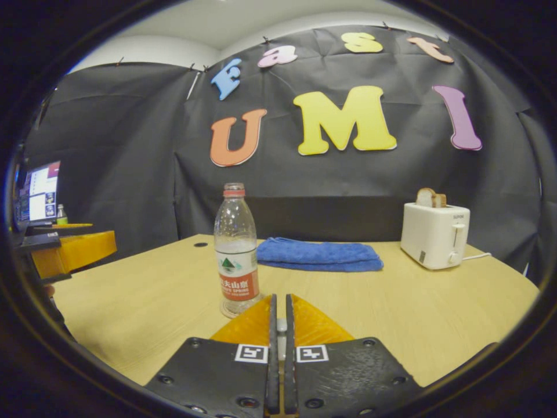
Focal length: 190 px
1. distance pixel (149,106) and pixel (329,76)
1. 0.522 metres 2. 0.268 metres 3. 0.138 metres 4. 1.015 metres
4
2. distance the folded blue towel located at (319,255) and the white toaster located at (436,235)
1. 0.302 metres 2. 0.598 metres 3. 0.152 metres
1
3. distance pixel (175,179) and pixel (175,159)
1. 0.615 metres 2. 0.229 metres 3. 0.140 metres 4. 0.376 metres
3
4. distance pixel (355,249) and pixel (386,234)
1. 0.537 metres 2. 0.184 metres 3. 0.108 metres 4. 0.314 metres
2
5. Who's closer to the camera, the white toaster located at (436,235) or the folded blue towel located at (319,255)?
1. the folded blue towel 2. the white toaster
2
